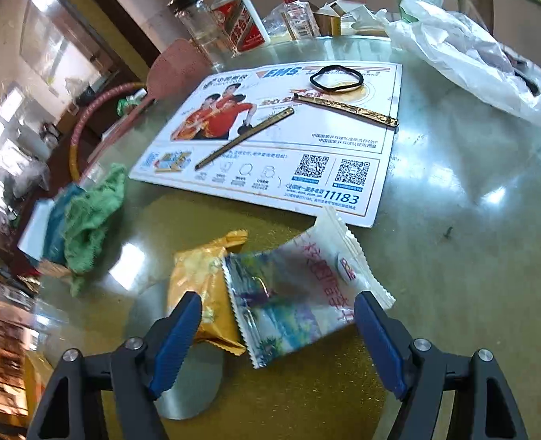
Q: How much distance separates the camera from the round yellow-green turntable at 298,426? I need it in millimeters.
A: 108 millimeters
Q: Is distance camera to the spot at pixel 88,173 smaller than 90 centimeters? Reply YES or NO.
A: YES
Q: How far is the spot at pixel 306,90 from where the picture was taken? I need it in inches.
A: 9.3 inches
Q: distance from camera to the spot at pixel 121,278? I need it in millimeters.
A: 221 millimeters
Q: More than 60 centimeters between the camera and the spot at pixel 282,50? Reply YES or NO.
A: NO
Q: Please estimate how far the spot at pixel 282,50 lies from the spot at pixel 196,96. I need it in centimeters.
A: 15.9 centimeters
